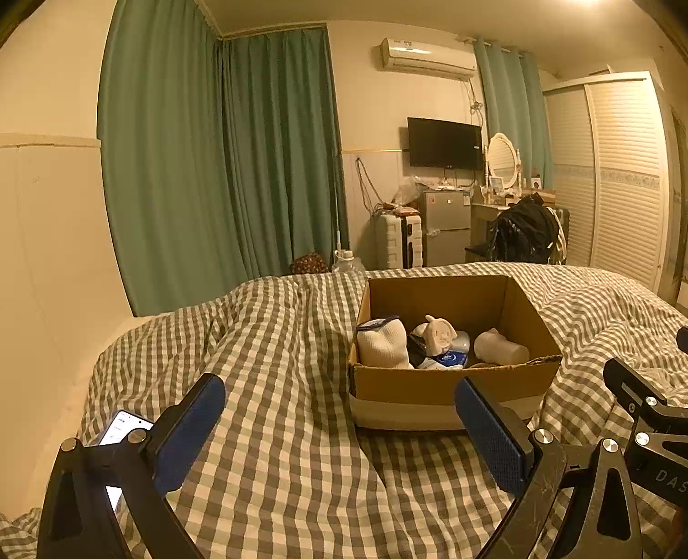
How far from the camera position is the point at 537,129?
2.128 meters

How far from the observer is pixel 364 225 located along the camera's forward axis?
7.706 feet

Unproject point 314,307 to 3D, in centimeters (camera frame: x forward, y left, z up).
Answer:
(46.7, 5.0, -4.6)

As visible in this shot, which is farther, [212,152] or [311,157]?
[311,157]

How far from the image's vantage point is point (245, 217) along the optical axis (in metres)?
2.190

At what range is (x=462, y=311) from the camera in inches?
15.46

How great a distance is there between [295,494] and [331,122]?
2427 millimetres

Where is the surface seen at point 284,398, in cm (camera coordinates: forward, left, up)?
(25.4, 5.9, -11.7)

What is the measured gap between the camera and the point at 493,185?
2179 millimetres

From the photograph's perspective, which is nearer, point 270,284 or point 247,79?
point 270,284

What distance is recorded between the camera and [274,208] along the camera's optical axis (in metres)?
2.284

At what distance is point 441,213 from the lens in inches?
78.08

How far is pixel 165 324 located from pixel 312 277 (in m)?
0.319

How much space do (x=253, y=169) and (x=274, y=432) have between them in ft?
7.541

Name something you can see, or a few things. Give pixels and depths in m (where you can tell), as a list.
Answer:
- small fridge (444, 226): 2.013 m
- louvred wardrobe (620, 181)
- dark cuff (377, 324): 0.287 m
- small white figurine (437, 334): 0.345 m
- blue tin (446, 361): 0.339 m
- open cardboard box (446, 391): 0.227 m

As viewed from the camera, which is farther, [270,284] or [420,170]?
[420,170]

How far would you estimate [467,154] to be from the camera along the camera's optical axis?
7.146 feet

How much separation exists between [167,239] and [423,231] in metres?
1.678
